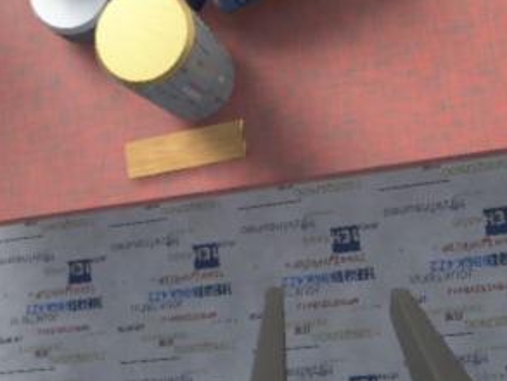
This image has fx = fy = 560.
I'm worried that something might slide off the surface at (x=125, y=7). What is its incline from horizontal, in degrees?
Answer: Approx. 1°.
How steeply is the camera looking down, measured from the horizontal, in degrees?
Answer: Approx. 75°.
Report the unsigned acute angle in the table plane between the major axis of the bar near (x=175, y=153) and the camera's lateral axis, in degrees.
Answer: Approx. 9°.
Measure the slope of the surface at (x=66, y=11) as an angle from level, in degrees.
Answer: Approx. 0°.
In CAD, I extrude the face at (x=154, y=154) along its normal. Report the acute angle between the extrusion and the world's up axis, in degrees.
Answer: Approx. 0°.
